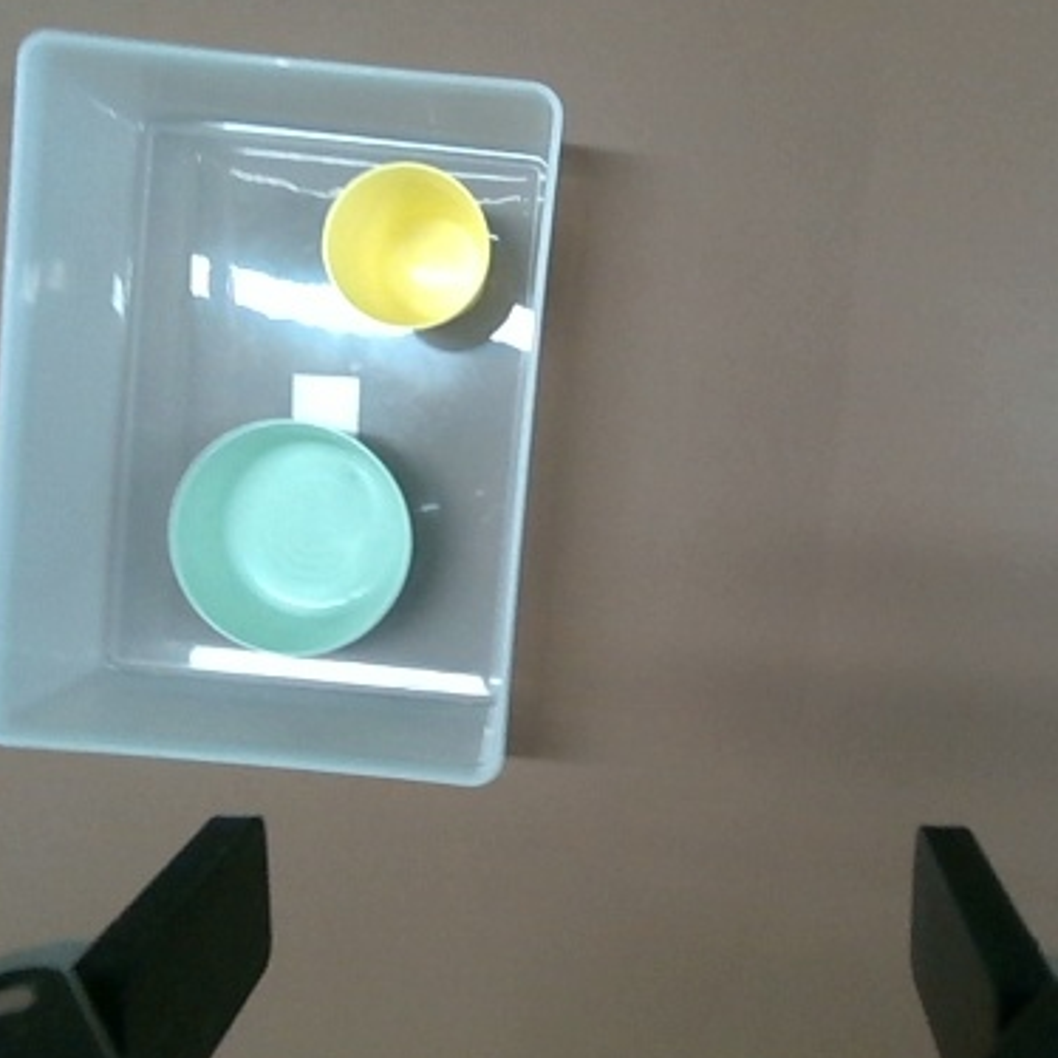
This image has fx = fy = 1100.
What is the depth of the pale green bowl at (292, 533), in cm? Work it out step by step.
Physical size ≈ 12.3 cm
Edge pixels: (267, 653), (313, 425)
Size in the image = √((313 - 267)² + (653 - 425)²) = 233 px
Depth = focal length × physical size / size in the image = 1100 × 12.3 / 233 = 58.1 cm
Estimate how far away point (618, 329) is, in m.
0.59
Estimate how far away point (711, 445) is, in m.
0.60
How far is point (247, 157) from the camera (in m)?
0.58
